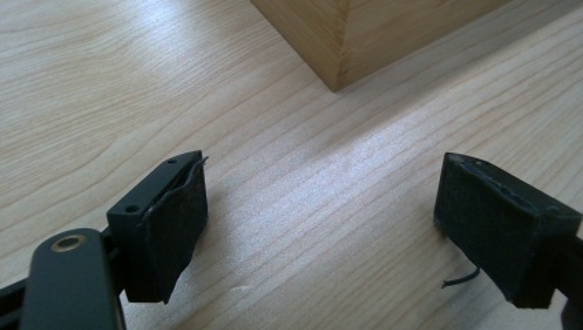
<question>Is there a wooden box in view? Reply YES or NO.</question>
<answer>YES.</answer>
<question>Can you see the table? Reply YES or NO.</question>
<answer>YES.</answer>
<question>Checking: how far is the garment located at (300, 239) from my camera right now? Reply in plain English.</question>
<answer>I can't see the garment here.</answer>
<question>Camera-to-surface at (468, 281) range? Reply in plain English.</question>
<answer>The distance between the lens and the surface at (468, 281) is 9.3 centimetres.</answer>
